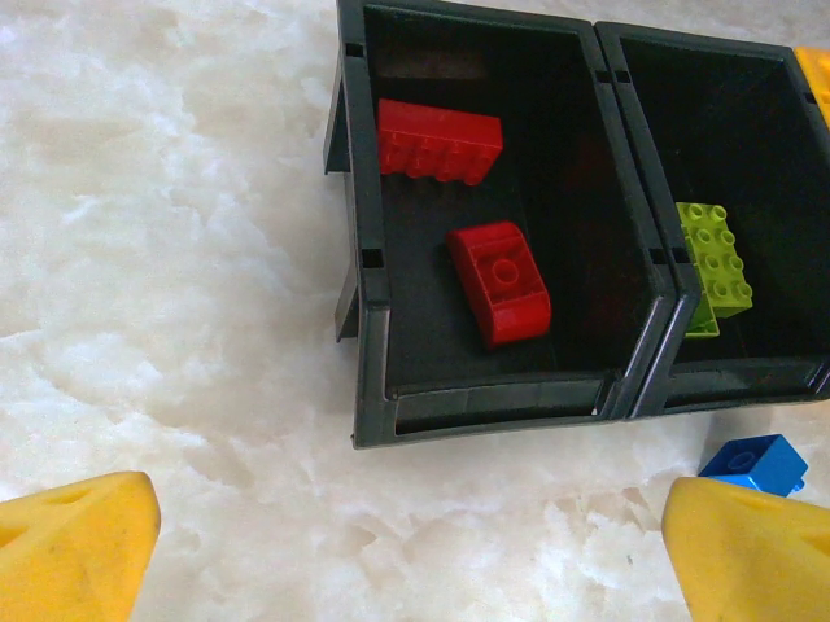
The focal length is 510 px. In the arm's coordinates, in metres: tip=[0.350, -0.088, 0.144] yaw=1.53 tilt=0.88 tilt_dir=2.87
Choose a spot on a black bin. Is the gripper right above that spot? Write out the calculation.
Black bin: pixel (563, 180)
Where the gripper would land: (324, 515)
Offset right in the image: about 0.100 m
Offset up in the image: about 0.152 m
Image right, in the arm's axes = (cos(yaw), sin(yaw)) = (cos(1.53), sin(1.53)) = (0.041, 0.999)
Image up, in the arm's axes = (-sin(yaw), cos(yaw)) = (-0.999, 0.041)
Move = offset right * image right + offset up * image up = 0.100 * (0.041, 0.999) + 0.152 * (-0.999, 0.041) = (-0.148, 0.106) m
Target = tip + move = (0.350, -0.088) + (-0.148, 0.106) = (0.202, 0.018) m
Length of the move = sqrt((-0.148)^2 + 0.106^2) = 0.182 m
Lined up (within 0.02 m)? 0.182 >= 0.02, so no
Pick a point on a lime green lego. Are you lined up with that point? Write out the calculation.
Lime green lego: pixel (710, 240)
Where the gripper would land: (324, 515)
Offset right in the image: about 0.196 m
Offset up in the image: about 0.142 m
Image right, in the arm's axes = (cos(yaw), sin(yaw)) = (cos(1.53), sin(1.53)) = (0.041, 0.999)
Image up, in the arm's axes = (-sin(yaw), cos(yaw)) = (-0.999, 0.041)
Move = offset right * image right + offset up * image up = 0.196 * (0.041, 0.999) + 0.142 * (-0.999, 0.041) = (-0.134, 0.202) m
Target = tip + move = (0.350, -0.088) + (-0.134, 0.202) = (0.216, 0.114) m
Length of the move = sqrt((-0.134)^2 + 0.202^2) = 0.242 m
Lined up (within 0.02 m)? 0.242 >= 0.02, so no
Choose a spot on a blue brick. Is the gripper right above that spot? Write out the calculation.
Blue brick: pixel (761, 463)
Where the gripper would land: (324, 515)
Offset right in the image: about 0.193 m
Offset up in the image: about 0.023 m
Image right, in the arm's axes = (cos(yaw), sin(yaw)) = (cos(1.53), sin(1.53)) = (0.041, 0.999)
Image up, in the arm's axes = (-sin(yaw), cos(yaw)) = (-0.999, 0.041)
Move = offset right * image right + offset up * image up = 0.193 * (0.041, 0.999) + 0.023 * (-0.999, 0.041) = (-0.015, 0.194) m
Target = tip + move = (0.350, -0.088) + (-0.015, 0.194) = (0.335, 0.106) m
Length of the move = sqrt((-0.015)^2 + 0.194^2) = 0.195 m
Lined up (within 0.02 m)? 0.195 >= 0.02, so no
